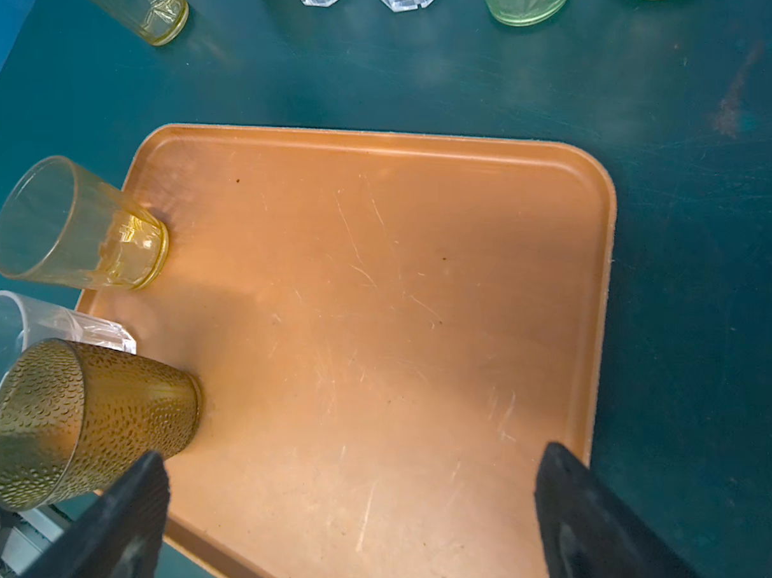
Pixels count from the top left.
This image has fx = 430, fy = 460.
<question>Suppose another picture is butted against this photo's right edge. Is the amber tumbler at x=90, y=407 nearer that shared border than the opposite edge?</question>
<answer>no</answer>
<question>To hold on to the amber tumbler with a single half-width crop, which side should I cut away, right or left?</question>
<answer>right</answer>
